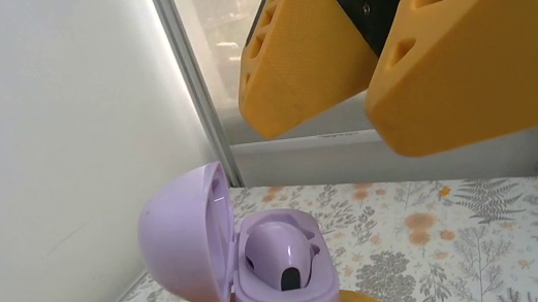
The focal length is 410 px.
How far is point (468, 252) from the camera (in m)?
0.550
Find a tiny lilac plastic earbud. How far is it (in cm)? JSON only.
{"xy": [278, 248], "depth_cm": 7.6}
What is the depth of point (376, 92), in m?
0.078
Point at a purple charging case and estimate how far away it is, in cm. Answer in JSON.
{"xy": [193, 248], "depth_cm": 7.0}
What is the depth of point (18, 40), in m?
0.620
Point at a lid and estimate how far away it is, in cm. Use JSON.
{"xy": [186, 222], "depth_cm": 7.2}
